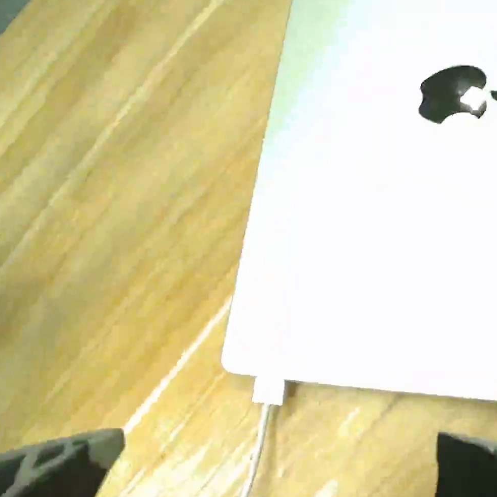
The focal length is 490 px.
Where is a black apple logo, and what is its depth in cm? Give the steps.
Position in the image: (452, 91)
Edges: (422, 95), (485, 93)
Apparent size = sqrt((485 - 422)^2 + (95 - 93)^2) = 63 px
Physical size ≈ 3.2 cm
Depth = focal length * physical size / apparent size = 490 * 3.2 / 63 = 24.9 cm
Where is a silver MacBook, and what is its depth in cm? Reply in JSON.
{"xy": [478, 221], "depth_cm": 22.5}
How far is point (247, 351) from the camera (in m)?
0.26
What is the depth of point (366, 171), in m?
0.26
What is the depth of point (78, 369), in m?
0.32
